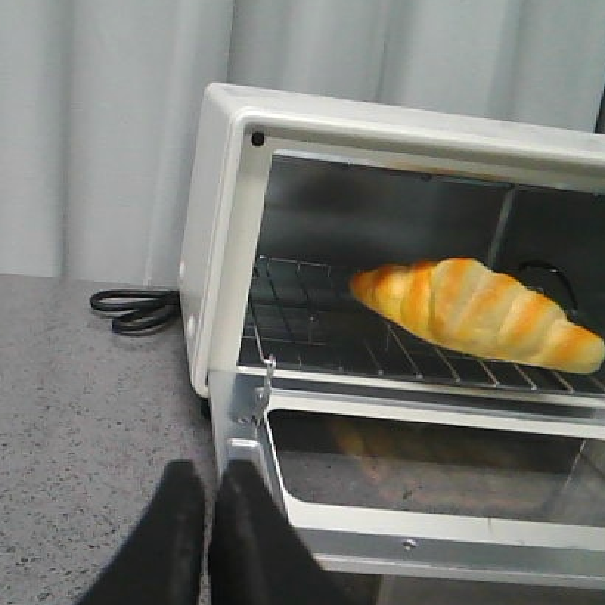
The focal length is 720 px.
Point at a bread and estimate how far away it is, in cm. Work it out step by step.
Pixel: (467, 307)
Edges: (463, 352), (495, 274)
Size in the image = sqrt((495 - 463)^2 + (352 - 274)^2) = 84 px
Real size: about 5.2 cm
Depth = focal length * real size / size in the image = 720 * 5.2 / 84 = 44.6 cm
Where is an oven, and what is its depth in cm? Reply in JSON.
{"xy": [475, 487], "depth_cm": 44.1}
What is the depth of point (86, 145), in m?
0.664
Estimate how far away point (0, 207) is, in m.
0.670
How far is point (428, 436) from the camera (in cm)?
49.5
